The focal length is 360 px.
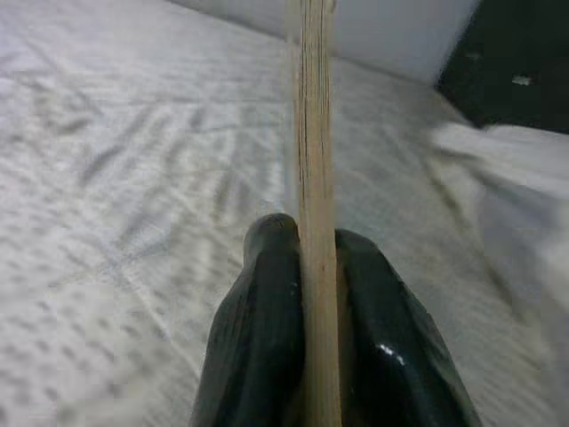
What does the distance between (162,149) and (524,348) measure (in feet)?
1.58

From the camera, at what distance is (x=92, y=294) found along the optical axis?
0.28 m

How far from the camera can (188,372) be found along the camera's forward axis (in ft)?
0.82

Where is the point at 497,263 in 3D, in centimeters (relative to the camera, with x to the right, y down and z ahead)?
(27.2, 6.6, 46.0)

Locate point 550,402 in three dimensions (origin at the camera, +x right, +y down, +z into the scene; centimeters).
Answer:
(24.7, 17.7, 33.5)

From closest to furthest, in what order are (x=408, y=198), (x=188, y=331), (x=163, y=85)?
1. (x=188, y=331)
2. (x=408, y=198)
3. (x=163, y=85)

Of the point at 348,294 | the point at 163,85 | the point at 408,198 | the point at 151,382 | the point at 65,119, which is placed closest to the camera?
the point at 348,294

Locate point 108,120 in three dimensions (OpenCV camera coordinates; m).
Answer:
(-0.239, -0.123, 0.484)

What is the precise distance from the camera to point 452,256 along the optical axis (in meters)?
0.48

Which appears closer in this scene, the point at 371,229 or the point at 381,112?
the point at 371,229

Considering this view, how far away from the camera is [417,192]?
601mm

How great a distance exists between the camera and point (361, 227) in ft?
1.52

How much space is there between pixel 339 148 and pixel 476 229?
0.862 ft

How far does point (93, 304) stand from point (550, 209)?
472 millimetres

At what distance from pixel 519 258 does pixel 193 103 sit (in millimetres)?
523

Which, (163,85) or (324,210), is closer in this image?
(324,210)

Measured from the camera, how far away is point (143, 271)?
1.003 ft

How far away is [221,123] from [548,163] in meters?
0.47

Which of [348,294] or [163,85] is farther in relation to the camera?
[163,85]

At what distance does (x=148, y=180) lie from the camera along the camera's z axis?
407 millimetres

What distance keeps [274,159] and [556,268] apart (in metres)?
0.36

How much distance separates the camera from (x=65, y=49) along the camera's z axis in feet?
2.07

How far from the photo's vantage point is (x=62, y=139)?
0.42 meters
